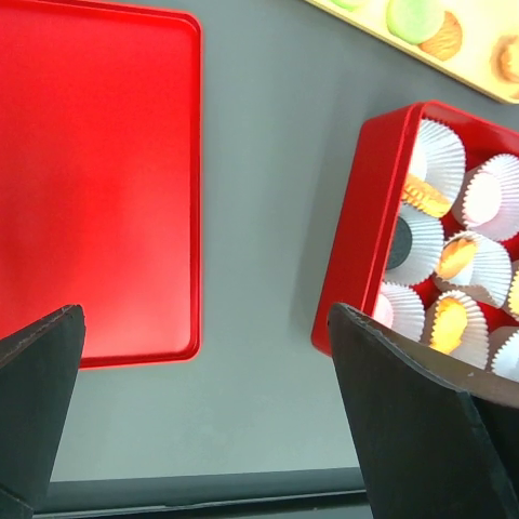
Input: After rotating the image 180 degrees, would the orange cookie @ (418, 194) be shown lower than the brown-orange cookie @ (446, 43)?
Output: no
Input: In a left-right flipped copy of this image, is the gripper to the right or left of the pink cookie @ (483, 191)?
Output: right
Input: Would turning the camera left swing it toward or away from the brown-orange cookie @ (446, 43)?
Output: away from
